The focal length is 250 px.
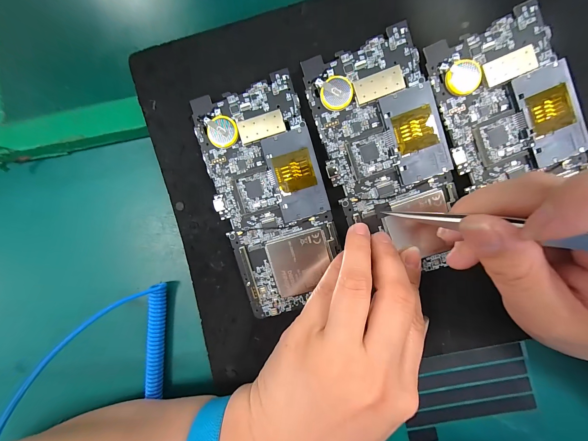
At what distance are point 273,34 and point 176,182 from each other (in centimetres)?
12.0

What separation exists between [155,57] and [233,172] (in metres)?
0.090

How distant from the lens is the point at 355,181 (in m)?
0.167

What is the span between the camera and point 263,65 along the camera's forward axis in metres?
0.164

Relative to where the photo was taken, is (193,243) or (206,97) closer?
(206,97)

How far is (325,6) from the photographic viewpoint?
0.513ft

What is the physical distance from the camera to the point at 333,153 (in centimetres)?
16.5

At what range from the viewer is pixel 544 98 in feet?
0.491

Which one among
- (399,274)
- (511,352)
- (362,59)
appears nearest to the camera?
(399,274)

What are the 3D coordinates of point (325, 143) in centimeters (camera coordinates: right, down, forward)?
(2.1, -5.1, 16.5)

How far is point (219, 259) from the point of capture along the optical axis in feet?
0.610

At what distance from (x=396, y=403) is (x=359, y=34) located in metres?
0.214

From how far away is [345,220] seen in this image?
17.0 cm

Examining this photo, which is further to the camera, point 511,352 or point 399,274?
point 511,352

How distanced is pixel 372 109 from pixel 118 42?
1328 millimetres

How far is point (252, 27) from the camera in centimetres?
16.3

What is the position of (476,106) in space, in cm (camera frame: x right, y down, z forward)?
(11.4, -7.1, 15.5)

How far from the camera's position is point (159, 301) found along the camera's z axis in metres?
0.192

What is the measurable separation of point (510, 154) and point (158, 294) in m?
0.262

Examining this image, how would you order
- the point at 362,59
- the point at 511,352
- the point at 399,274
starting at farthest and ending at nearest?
the point at 511,352, the point at 362,59, the point at 399,274

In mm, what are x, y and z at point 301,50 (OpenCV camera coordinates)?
(5, -111, 162)

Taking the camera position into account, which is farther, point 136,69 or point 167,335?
point 167,335
